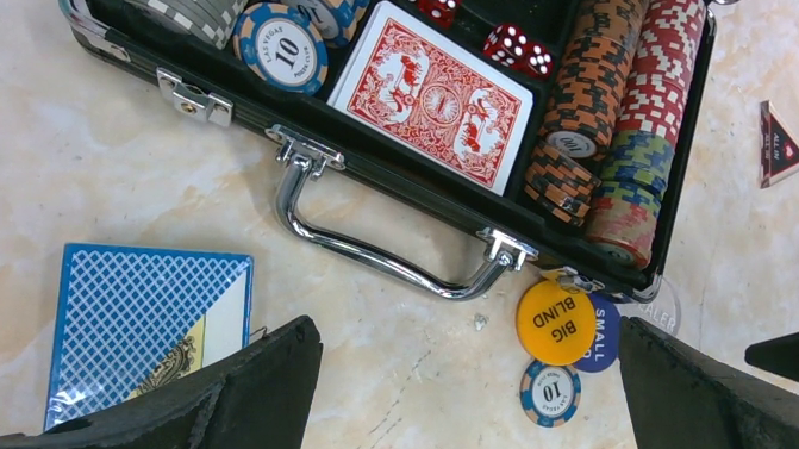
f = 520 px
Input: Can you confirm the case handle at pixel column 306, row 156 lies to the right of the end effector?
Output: no
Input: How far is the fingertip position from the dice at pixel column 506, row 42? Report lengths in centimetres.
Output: about 18.1 cm
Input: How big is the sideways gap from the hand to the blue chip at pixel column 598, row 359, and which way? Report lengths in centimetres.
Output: right by 7.7 cm
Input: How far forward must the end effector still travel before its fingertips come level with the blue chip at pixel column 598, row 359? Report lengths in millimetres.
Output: about 72 mm
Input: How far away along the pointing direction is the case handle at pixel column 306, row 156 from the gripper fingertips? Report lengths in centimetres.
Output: about 9.1 cm
